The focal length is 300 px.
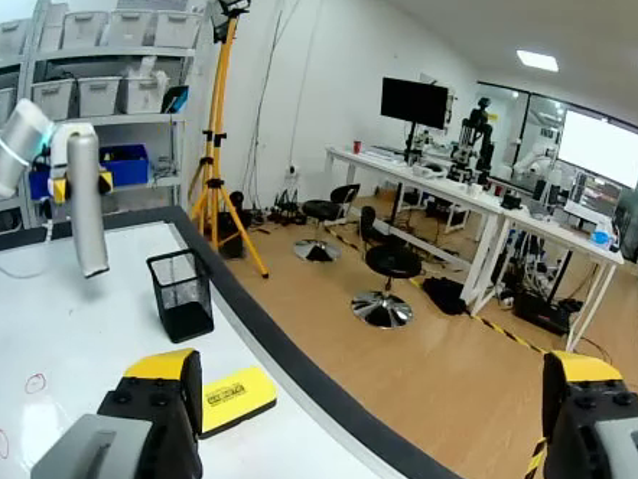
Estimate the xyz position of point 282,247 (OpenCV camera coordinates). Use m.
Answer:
(-0.298, 0.064, 2.445)

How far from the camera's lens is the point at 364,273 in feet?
7.26

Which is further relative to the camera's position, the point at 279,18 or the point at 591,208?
the point at 279,18

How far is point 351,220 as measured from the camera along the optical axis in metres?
3.18

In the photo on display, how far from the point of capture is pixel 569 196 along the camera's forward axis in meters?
1.47

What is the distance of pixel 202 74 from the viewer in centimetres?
206.8

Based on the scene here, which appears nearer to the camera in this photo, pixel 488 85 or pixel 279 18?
pixel 279 18

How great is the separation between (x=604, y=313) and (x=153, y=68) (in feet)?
13.35

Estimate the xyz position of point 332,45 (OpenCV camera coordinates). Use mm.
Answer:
(65, -1994, 2690)

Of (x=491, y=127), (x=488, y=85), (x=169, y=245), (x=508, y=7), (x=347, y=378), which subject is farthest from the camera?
(x=488, y=85)

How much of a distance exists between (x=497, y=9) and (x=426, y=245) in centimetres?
276.8

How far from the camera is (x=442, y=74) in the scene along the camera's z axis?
155.10 inches

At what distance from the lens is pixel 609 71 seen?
2.07 meters

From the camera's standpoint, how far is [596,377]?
0.177 feet

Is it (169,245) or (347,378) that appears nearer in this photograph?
(169,245)

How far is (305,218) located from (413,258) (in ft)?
4.92

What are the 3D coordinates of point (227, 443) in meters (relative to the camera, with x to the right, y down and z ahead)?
(-0.106, 0.213, 0.258)

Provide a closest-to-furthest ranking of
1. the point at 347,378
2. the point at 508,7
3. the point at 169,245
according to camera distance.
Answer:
the point at 169,245, the point at 347,378, the point at 508,7

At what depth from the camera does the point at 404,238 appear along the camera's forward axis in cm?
267.0

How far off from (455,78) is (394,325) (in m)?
4.40

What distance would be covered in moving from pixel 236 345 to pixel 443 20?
431.0cm

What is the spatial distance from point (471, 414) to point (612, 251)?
1179 millimetres

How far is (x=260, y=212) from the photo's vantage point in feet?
9.08
